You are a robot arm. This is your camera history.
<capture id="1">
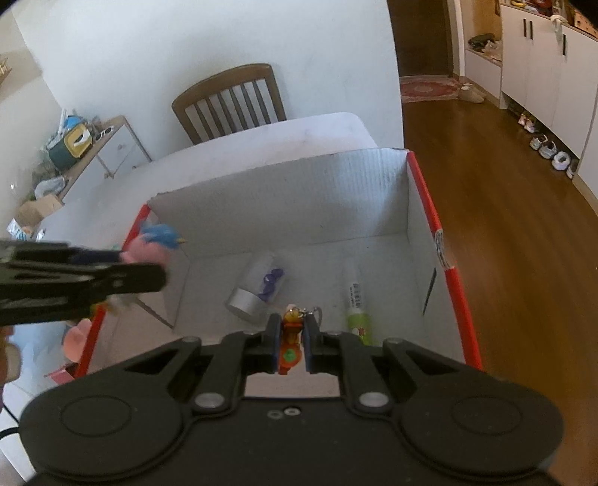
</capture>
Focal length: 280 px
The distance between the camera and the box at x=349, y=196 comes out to 26.8 cm.
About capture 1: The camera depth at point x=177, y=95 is 105.3 cm.
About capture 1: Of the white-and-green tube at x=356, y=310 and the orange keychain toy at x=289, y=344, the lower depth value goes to the orange keychain toy.
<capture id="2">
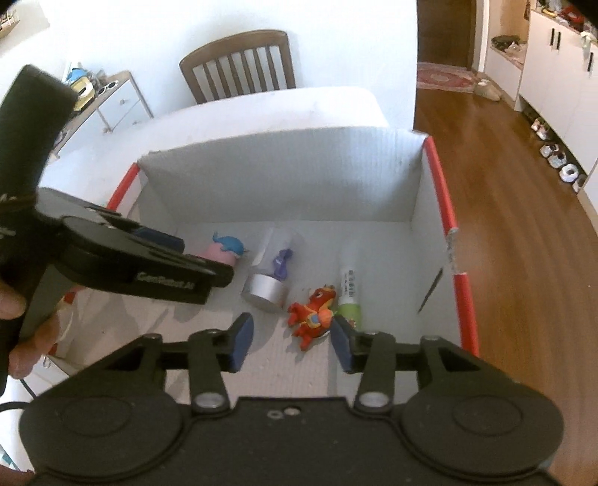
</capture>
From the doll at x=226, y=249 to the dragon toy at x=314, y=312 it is 10.5 cm.
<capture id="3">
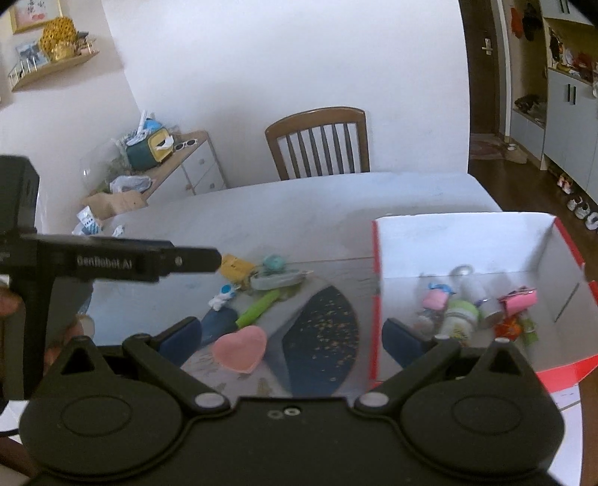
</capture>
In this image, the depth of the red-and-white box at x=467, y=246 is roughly 33.6 cm.
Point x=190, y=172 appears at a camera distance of 114.6 cm.
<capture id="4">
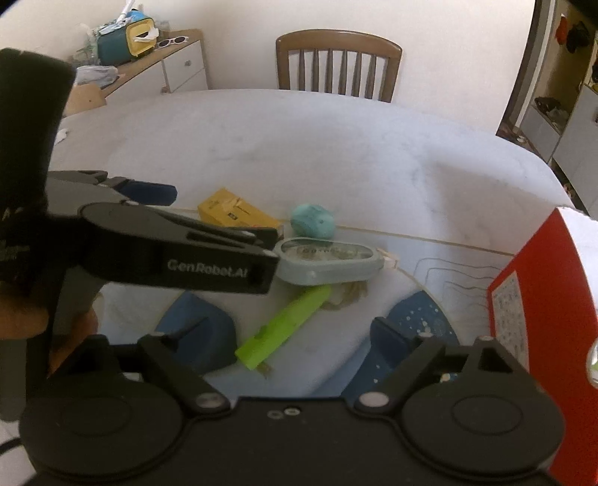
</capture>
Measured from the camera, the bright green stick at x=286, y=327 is 18.8 cm away.
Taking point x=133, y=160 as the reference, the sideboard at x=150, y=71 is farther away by 29.1 cm.
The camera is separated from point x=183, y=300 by 21.4 cm.
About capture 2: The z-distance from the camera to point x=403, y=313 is 22.9 cm.
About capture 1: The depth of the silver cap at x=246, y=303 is 24.7 cm.
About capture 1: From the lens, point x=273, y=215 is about 29.5 cm away.
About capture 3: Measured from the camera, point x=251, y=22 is 88.2 cm away.
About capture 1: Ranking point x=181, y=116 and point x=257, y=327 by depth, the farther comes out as point x=181, y=116.
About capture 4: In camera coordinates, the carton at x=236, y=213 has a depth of 22.5 cm.
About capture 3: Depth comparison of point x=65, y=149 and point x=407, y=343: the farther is point x=65, y=149.
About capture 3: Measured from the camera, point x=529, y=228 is 28.8 cm away.
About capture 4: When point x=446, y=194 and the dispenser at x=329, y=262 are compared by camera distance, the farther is point x=446, y=194.
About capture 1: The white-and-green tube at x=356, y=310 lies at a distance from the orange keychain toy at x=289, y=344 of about 12.6 cm.
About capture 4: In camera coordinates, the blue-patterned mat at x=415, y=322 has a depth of 20.2 cm.
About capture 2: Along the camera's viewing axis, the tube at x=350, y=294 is 23.0 cm out.
